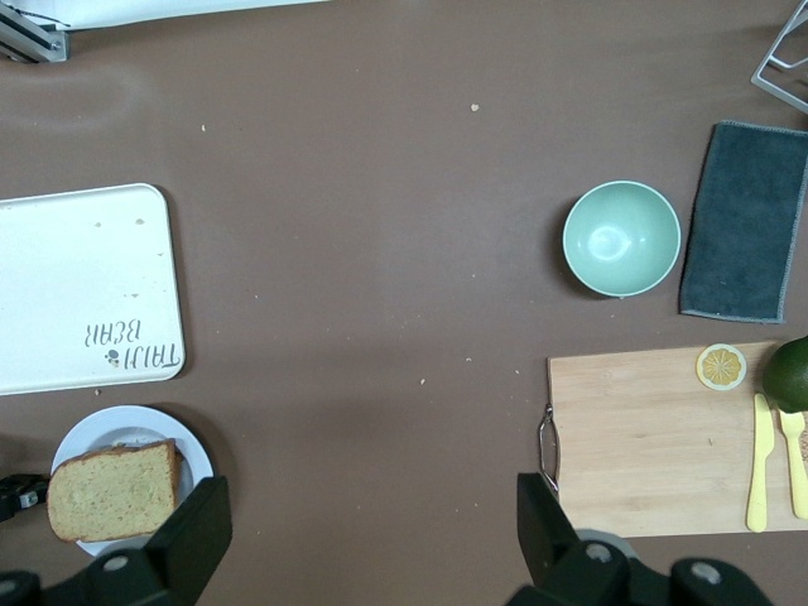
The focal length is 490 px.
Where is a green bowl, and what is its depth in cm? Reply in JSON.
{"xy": [621, 227], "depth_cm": 60.0}
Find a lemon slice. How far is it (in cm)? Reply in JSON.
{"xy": [720, 365], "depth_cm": 59.9}
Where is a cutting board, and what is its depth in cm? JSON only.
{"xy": [654, 442], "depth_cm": 61.0}
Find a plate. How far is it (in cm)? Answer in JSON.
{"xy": [119, 426], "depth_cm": 64.6}
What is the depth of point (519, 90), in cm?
61.5
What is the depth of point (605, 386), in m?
0.612
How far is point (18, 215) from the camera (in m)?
0.670
